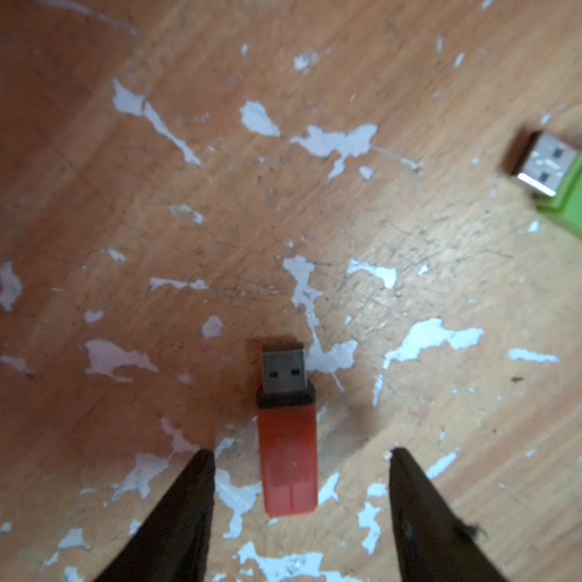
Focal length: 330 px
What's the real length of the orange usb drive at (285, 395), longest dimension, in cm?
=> 5 centimetres.
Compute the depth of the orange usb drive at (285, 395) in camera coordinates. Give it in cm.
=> 9 centimetres.
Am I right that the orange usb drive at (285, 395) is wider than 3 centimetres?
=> Nope.
